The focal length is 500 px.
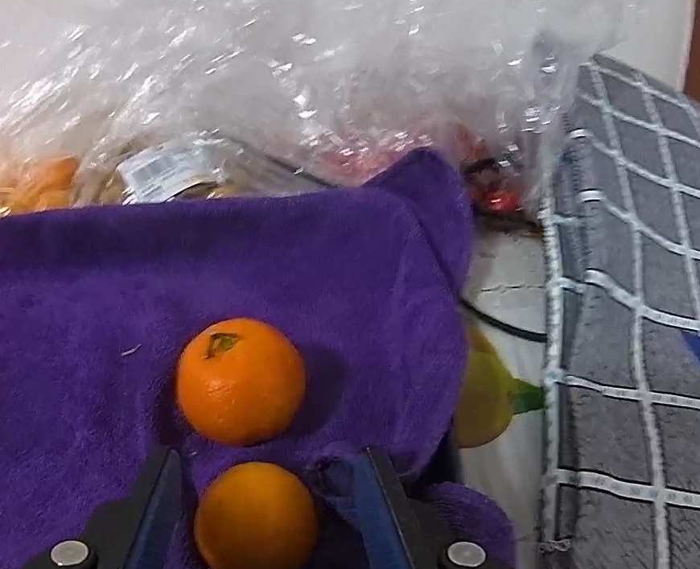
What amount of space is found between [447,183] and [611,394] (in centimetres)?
11.7

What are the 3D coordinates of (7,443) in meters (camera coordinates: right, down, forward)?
(-0.132, 0.061, 0.152)

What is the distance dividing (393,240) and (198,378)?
0.105m

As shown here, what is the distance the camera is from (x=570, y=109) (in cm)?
23.2

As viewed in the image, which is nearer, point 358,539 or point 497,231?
point 358,539

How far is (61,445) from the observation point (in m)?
0.154

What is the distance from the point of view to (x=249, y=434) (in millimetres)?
150

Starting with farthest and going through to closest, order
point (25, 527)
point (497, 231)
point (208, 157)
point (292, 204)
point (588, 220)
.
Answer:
1. point (497, 231)
2. point (208, 157)
3. point (292, 204)
4. point (588, 220)
5. point (25, 527)

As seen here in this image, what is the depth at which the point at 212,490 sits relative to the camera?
4.78 inches

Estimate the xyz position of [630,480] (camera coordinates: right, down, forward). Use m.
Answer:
(0.093, 0.059, 0.132)

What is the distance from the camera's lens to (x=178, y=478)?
0.100m

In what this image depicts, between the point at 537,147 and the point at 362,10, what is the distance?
0.110m

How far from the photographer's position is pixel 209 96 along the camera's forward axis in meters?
0.265

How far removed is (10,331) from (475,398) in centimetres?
21.7

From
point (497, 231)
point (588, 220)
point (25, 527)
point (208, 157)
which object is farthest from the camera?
point (497, 231)

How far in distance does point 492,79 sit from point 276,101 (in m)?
0.121

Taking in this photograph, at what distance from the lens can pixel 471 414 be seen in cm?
18.3

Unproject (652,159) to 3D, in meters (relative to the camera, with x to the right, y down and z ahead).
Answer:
(0.170, -0.072, 0.233)

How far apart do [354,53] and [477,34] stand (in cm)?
7.3

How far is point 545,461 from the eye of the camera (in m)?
0.147

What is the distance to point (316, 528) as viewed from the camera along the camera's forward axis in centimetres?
12.3

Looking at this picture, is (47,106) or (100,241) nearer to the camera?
(100,241)

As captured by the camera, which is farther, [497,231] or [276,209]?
[497,231]
